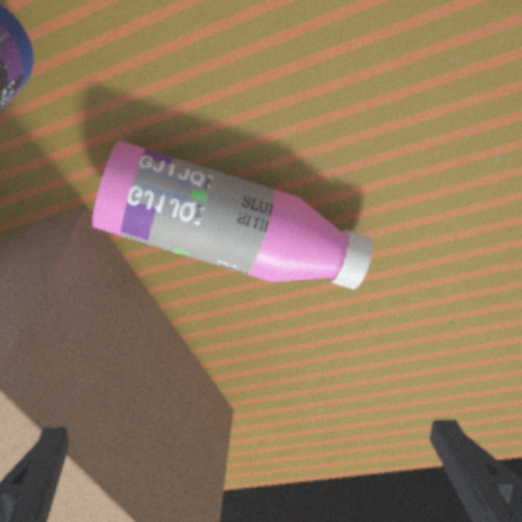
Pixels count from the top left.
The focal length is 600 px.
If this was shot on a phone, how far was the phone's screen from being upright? 51 degrees
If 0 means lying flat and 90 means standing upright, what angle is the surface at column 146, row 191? 42 degrees
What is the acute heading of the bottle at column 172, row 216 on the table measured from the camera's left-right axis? 19 degrees
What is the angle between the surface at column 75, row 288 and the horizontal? 90 degrees
